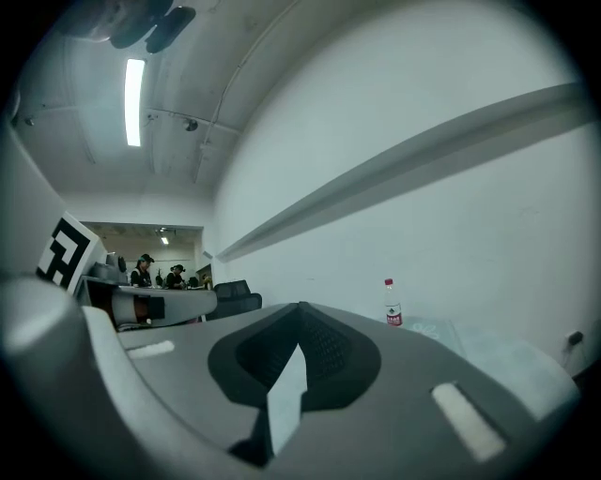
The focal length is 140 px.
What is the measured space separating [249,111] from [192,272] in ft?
19.45

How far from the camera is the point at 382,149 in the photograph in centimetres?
49.4

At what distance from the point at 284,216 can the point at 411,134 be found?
3.001 ft

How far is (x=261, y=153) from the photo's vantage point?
4.067 ft

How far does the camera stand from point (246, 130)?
63.28 inches

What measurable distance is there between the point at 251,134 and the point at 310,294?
1.89 metres

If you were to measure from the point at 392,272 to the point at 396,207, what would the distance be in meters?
0.32

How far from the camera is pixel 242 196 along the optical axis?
151.2cm

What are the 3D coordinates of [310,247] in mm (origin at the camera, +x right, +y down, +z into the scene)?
(72, 82, 997)

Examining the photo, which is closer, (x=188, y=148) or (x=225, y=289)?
(x=225, y=289)

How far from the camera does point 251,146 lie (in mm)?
1441

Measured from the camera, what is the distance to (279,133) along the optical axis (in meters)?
1.03

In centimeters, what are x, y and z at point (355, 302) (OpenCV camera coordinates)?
(31.8, 38.0, 74.2)

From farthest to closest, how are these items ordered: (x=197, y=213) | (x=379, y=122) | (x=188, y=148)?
(x=197, y=213), (x=188, y=148), (x=379, y=122)

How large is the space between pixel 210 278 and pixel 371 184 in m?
3.79

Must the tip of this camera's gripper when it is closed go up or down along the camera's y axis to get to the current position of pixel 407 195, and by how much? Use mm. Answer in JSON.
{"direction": "up", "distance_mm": 247}

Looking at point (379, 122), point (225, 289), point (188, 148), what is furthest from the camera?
point (188, 148)

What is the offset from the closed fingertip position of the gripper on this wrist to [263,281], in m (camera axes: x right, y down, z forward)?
(-0.391, 0.437, 1.357)

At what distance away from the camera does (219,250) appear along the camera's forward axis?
2270mm

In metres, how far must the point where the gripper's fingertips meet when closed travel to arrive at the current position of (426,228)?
0.70

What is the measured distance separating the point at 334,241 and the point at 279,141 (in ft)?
3.02

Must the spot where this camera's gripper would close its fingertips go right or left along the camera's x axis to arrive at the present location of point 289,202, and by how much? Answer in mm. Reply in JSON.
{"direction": "left", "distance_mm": 62}

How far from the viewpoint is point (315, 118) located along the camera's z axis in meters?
0.76

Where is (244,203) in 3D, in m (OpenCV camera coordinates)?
(-0.606, -0.356, 1.465)

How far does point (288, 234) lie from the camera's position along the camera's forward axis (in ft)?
3.83

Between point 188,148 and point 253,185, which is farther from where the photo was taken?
point 188,148

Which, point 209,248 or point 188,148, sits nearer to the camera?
point 188,148
